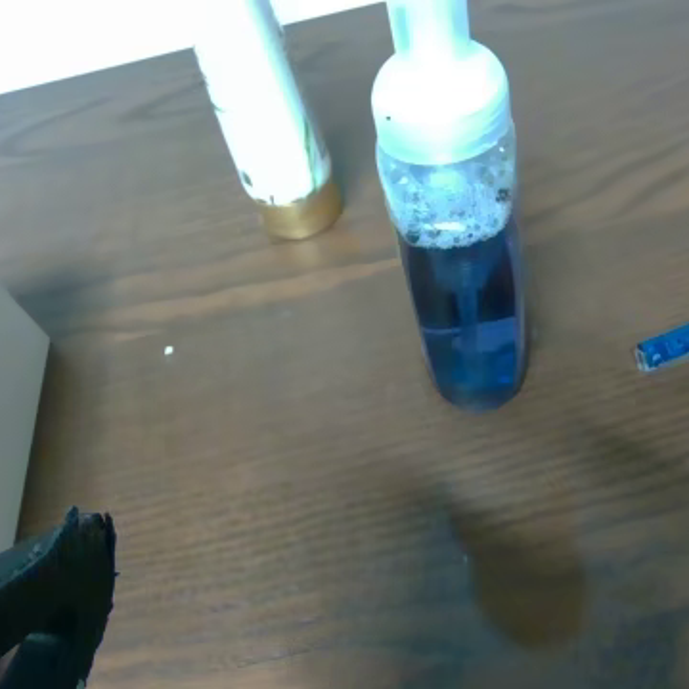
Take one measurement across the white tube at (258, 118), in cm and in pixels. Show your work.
Real span ≈ 4.2 cm
Edges: (222, 132), (302, 102)
Apparent span = √((302 - 222)² + (132 - 102)²) = 85 px
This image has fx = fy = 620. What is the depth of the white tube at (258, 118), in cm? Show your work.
Distance = focal length × real span / apparent span = 620 × 4.2 / 85 = 30.6 cm
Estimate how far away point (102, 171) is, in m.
0.430
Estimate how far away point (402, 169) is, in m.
0.179
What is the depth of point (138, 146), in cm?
44.4
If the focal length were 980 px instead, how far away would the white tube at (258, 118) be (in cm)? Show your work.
Distance = focal length × real span / apparent span = 980 × 4.2 / 85 = 48.4 cm
